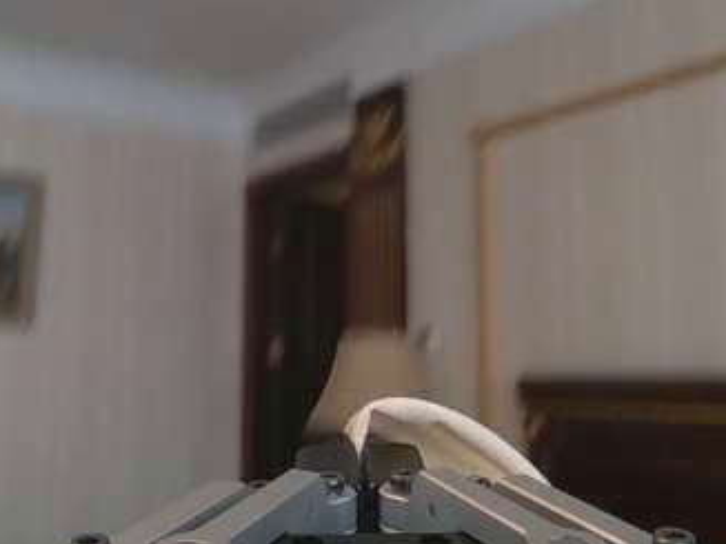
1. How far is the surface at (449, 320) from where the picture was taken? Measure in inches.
115.2 inches
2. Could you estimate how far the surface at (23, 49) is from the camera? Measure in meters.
3.413 meters
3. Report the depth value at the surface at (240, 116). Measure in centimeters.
412.2 centimeters
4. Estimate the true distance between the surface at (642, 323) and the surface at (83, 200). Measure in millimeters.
2333 millimeters
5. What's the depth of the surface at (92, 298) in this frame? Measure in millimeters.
3600 millimeters
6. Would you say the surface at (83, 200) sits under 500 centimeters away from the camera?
yes
